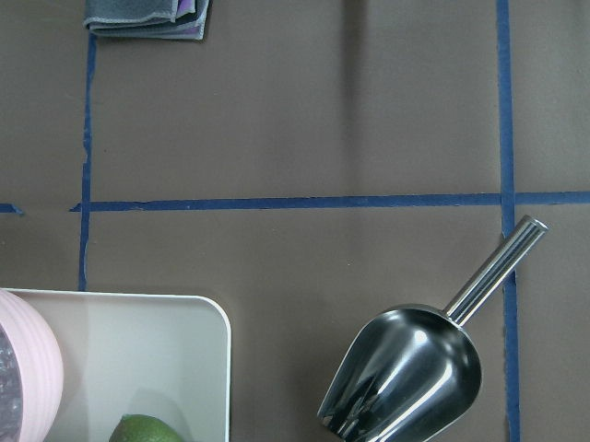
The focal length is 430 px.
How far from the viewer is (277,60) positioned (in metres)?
0.409

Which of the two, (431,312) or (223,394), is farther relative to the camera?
(223,394)

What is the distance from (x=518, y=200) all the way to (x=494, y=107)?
0.271ft

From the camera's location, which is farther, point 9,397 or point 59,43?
point 59,43

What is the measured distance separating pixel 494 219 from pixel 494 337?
0.099 meters

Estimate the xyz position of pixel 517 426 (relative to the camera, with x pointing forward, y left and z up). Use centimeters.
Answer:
(34.9, -18.2, -17.1)

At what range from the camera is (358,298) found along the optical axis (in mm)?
381

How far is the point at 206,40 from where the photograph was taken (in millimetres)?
426

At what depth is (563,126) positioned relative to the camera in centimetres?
35.5

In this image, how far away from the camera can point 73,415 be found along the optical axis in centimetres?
42.6

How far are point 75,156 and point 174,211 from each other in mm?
129

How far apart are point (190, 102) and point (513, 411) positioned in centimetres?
40.3

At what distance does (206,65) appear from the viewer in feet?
1.391

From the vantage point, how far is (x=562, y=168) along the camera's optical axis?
0.354 metres

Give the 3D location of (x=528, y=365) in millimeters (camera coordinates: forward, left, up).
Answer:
(351, -192, -120)

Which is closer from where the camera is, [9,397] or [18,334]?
[18,334]

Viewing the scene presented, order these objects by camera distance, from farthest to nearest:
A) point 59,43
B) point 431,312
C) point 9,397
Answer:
point 59,43 → point 9,397 → point 431,312

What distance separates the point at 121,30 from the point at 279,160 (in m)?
0.217

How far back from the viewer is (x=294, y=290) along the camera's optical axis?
393 mm

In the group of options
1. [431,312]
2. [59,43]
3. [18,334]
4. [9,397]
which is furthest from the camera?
[59,43]

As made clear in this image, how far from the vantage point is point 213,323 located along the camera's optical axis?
1.317 feet

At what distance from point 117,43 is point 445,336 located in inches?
16.70

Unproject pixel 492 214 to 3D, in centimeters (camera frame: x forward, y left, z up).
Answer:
(36.3, -16.7, 0.5)
